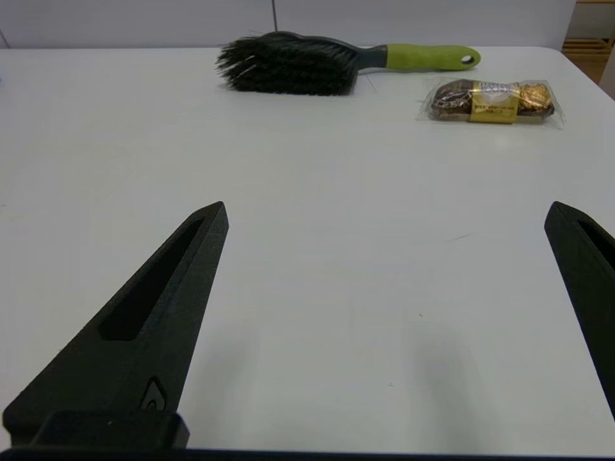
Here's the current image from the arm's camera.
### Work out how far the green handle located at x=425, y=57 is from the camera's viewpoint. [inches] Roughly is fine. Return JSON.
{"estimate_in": 19}

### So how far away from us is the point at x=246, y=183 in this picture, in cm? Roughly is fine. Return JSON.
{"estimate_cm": 34}

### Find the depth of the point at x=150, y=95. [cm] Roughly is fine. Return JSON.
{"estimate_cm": 48}

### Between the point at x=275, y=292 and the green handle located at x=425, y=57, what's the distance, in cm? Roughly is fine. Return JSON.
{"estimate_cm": 37}

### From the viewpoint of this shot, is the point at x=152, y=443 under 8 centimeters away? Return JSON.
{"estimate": true}

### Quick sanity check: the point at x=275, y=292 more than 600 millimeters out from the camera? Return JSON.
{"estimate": false}

